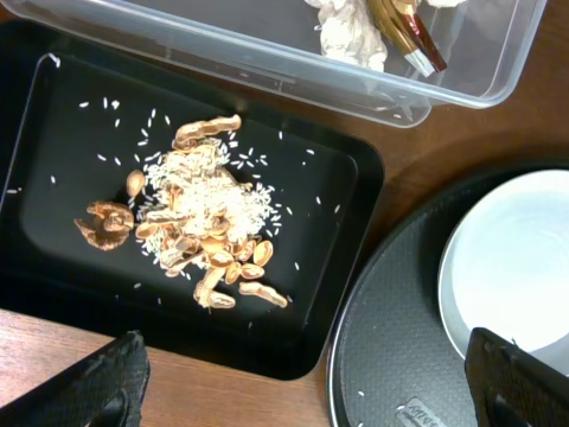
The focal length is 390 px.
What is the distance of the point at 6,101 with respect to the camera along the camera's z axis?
10.81 inches

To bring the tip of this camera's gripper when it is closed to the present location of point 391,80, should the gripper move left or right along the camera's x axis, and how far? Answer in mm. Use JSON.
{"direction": "right", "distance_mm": 52}

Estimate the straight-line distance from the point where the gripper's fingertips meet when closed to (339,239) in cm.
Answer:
22.1

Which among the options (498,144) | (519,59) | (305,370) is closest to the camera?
(519,59)

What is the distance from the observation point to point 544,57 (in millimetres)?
307

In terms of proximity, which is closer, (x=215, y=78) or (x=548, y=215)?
(x=215, y=78)

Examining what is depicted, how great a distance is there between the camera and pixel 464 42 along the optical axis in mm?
270

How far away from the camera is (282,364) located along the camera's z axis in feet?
1.000

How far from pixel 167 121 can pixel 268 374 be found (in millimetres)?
205

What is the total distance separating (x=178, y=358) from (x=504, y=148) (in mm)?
327

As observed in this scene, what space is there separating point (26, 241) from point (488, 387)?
32.8 centimetres

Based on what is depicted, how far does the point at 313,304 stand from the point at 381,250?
7.2 centimetres

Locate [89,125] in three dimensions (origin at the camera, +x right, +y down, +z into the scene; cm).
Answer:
(-14.4, -6.5, 29.5)

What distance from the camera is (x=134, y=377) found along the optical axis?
0.091m

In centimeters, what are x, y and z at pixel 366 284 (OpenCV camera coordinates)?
(7.0, 5.9, 32.0)

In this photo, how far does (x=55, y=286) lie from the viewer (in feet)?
1.012

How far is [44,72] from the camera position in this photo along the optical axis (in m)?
0.288

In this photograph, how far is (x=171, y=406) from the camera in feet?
1.085

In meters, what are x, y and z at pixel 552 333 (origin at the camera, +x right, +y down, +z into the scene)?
(0.247, 0.111, 0.334)

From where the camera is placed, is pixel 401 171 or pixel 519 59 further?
pixel 401 171

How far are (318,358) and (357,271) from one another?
0.078 m

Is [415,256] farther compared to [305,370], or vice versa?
[415,256]

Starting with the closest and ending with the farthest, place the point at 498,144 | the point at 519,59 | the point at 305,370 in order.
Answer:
1. the point at 519,59
2. the point at 305,370
3. the point at 498,144

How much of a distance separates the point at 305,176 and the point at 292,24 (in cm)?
11.5

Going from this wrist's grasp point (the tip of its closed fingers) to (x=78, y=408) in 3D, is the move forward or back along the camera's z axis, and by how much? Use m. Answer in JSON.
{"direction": "back", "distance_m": 0.025}

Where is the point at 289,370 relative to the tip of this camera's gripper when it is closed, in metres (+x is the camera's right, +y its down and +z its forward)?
(-0.001, 0.088, 0.203)

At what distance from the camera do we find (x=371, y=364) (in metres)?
0.331
